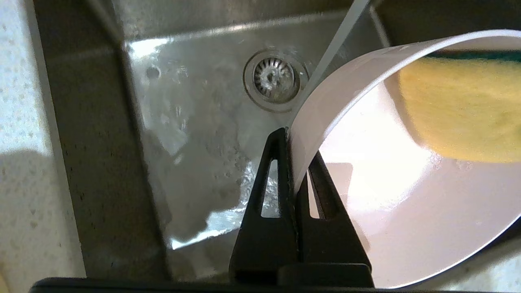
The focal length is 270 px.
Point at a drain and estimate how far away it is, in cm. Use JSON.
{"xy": [275, 74], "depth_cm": 45.0}
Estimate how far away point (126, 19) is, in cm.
36.5
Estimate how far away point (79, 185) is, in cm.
20.1
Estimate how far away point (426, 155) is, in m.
0.161
